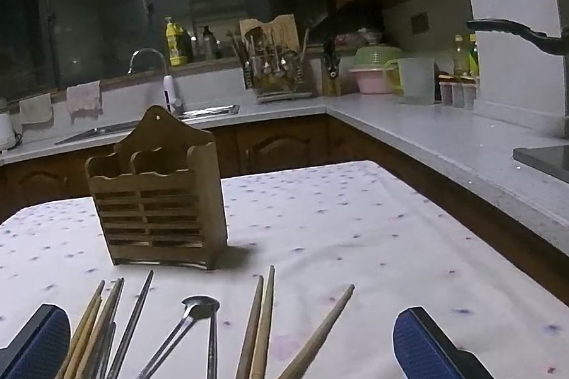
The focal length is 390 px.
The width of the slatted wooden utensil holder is 6.1 inches.
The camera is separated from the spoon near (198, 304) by 14.1 inches.
